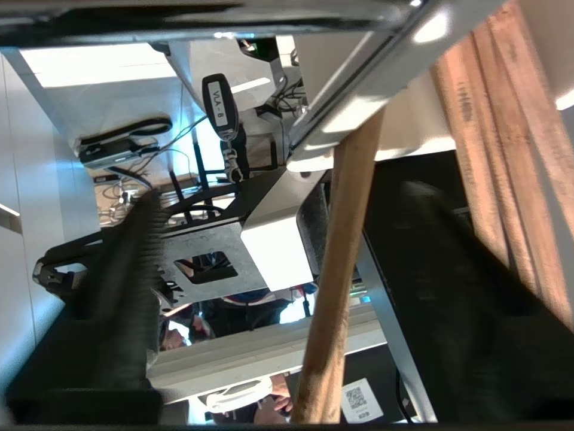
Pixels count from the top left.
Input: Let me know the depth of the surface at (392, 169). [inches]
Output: The depth of the surface at (392, 169) is 13.7 in.
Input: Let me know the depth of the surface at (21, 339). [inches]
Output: The depth of the surface at (21, 339) is 21.0 in.
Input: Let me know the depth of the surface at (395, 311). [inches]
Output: The depth of the surface at (395, 311) is 11.0 in.
